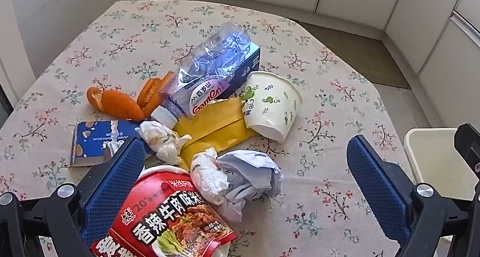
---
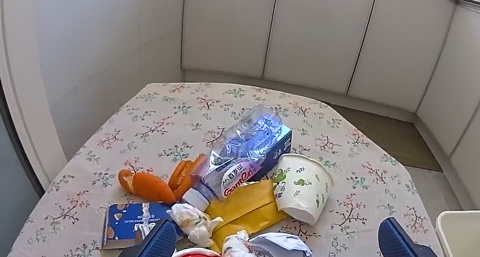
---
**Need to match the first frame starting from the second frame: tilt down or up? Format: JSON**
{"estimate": "down"}

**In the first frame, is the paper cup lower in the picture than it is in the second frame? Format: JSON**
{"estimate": "no"}

